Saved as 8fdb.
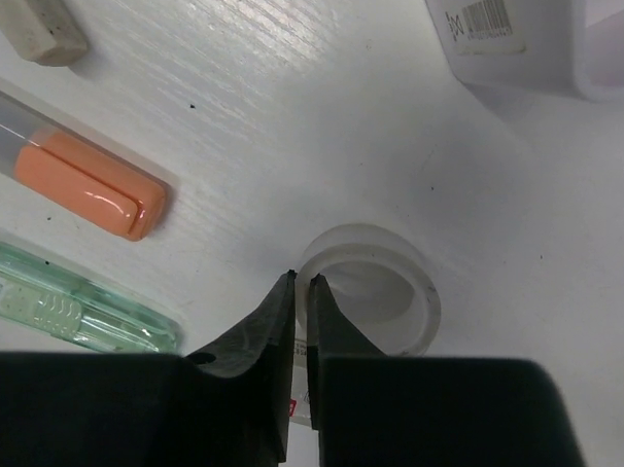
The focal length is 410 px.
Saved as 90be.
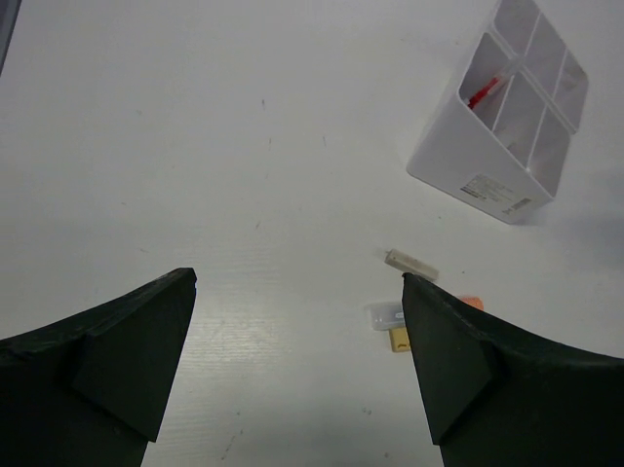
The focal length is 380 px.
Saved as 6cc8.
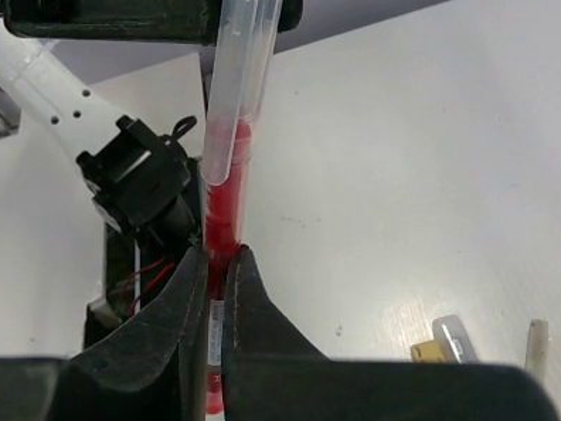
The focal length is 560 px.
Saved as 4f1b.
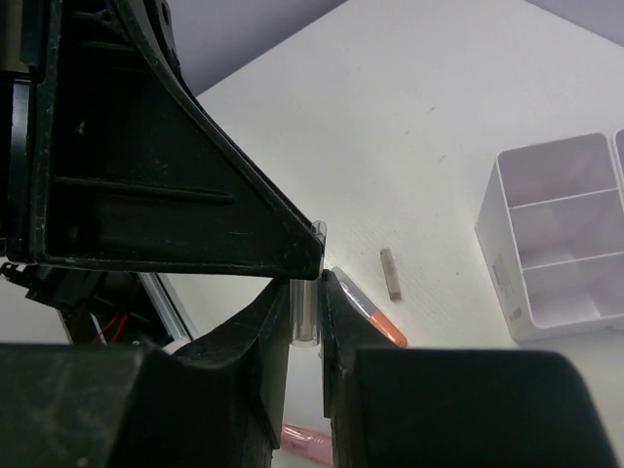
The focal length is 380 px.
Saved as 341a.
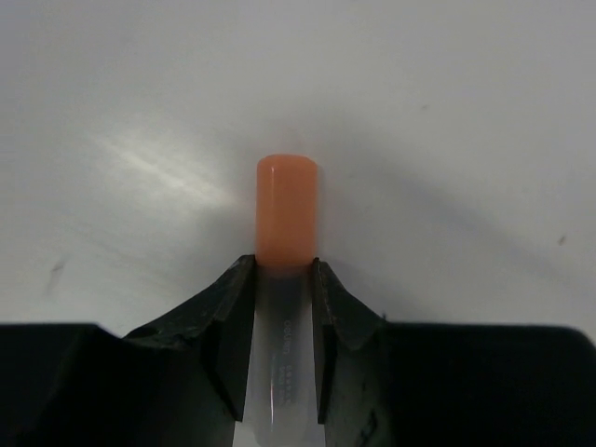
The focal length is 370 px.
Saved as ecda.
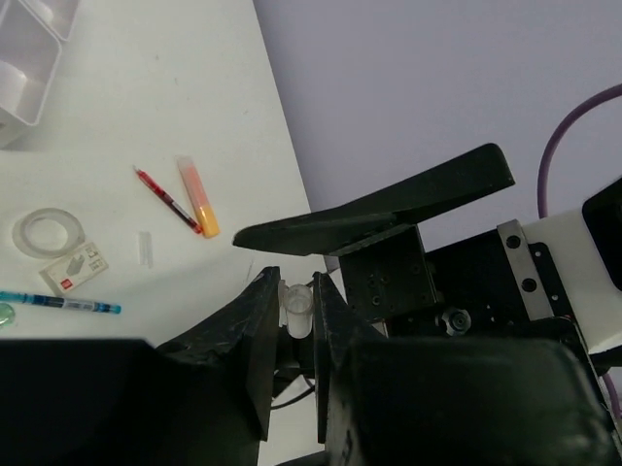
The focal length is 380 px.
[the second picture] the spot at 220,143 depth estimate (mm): 433
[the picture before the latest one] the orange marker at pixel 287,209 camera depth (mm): 139
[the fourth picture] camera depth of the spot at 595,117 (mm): 493
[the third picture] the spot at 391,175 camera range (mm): 565
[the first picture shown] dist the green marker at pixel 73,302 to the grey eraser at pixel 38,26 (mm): 97
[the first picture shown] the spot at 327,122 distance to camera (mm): 139
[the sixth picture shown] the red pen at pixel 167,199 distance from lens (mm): 492
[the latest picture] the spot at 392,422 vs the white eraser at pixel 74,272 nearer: spot at 392,422
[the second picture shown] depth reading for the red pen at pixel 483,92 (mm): 391
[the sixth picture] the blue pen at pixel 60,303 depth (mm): 363
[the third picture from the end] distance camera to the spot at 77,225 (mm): 112
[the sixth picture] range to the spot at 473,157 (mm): 170
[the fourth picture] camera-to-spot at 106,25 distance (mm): 104
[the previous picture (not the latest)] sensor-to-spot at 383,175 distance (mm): 164
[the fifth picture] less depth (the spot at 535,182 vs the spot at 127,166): spot at 127,166
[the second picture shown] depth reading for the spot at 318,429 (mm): 345
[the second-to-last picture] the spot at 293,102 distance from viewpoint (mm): 157
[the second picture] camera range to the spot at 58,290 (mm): 357
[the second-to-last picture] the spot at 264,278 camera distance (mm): 144
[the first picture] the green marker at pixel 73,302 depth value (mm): 157
